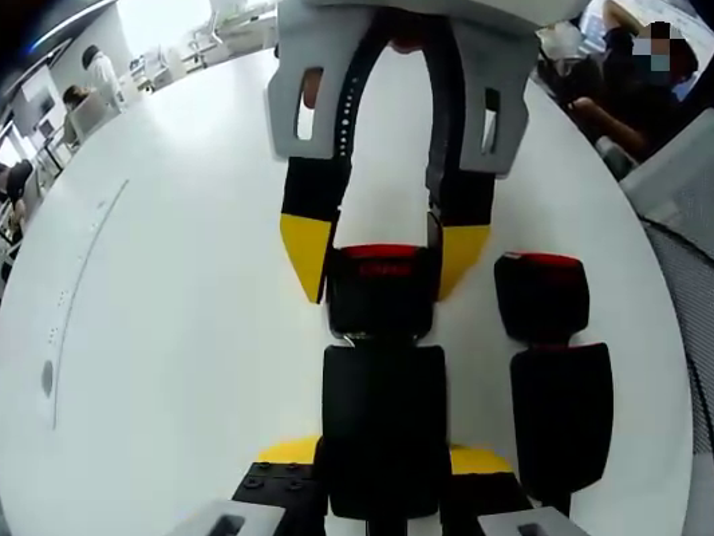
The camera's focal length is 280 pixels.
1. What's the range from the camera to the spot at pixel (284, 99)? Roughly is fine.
Somewhere near 9 centimeters.
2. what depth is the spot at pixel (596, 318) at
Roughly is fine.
13 centimeters from the camera.
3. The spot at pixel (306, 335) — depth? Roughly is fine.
Around 14 centimeters.
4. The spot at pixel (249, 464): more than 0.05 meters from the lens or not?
Yes.
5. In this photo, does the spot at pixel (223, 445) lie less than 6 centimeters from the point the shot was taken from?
No.
